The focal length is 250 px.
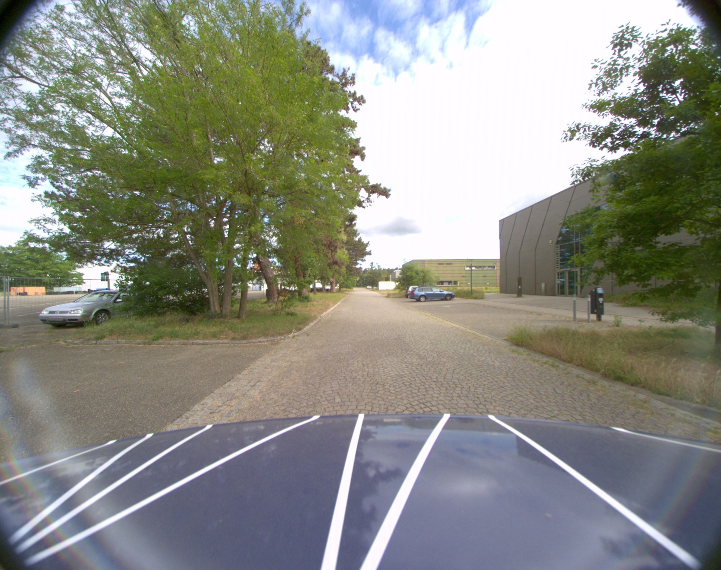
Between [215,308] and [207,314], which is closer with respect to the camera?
[215,308]

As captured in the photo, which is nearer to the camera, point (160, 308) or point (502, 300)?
point (160, 308)

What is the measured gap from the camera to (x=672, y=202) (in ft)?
15.0

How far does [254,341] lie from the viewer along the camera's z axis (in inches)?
295

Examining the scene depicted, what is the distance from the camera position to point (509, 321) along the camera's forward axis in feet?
37.9

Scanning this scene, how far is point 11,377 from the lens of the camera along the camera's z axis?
16.0 feet

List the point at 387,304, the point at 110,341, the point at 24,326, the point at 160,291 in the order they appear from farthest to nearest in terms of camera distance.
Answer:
the point at 387,304 > the point at 24,326 > the point at 160,291 > the point at 110,341

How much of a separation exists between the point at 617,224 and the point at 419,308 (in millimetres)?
14762

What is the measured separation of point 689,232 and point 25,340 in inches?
722

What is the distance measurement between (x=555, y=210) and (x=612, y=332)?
21941 millimetres

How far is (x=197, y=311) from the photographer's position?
401 inches

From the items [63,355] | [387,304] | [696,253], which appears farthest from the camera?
[387,304]

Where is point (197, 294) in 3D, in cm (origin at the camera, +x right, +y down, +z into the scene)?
(-688, 30, 1063)

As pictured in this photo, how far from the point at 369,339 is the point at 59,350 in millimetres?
8713

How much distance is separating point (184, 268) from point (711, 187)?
16.4 metres

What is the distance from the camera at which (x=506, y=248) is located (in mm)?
32970

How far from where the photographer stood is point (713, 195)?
3.75m

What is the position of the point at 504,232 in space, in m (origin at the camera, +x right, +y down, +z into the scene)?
(18.74, -7.28, 33.35)

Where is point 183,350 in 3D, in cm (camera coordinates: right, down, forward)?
(-487, 171, 691)

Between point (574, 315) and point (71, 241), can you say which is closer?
point (71, 241)

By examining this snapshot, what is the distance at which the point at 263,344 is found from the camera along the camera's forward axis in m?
7.42

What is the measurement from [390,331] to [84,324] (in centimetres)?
1152

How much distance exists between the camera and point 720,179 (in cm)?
385
